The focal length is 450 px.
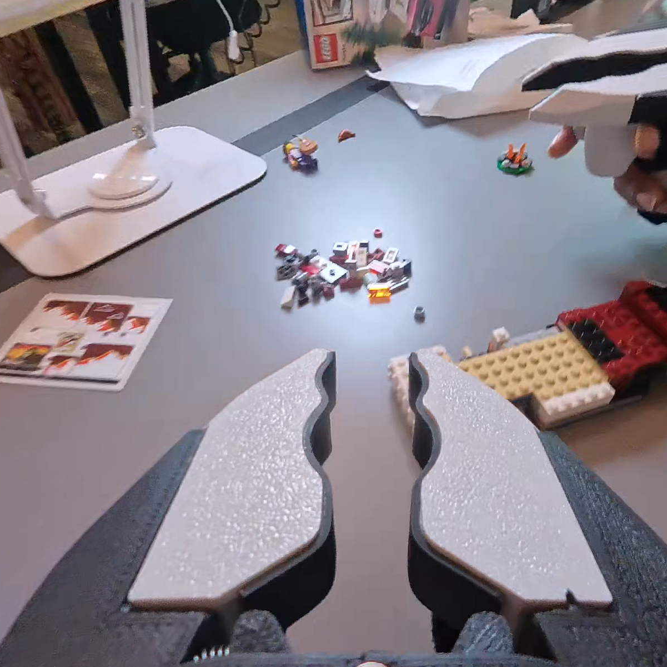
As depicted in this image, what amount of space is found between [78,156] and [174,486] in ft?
1.76

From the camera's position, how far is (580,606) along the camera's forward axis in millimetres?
56

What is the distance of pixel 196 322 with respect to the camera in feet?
1.06

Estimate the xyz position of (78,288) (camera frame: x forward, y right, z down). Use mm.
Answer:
(364, -190, -31)

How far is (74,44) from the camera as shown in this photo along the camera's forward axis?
283.0cm

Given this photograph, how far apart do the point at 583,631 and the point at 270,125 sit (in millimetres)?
565

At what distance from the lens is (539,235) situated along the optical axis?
1.178ft

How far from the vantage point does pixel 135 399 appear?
0.28m

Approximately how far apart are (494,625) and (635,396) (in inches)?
9.45

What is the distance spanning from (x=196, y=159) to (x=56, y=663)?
49.3 cm

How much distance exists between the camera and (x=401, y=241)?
369 mm

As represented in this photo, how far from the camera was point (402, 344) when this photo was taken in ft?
0.95

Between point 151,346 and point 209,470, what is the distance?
0.811ft

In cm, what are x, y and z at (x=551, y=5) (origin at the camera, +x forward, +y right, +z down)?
(84.9, 39.8, -58.4)

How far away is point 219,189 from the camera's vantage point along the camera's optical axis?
17.44 inches

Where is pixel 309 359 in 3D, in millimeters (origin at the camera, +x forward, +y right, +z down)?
(120, -6, 8)

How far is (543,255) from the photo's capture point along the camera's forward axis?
13.40 inches
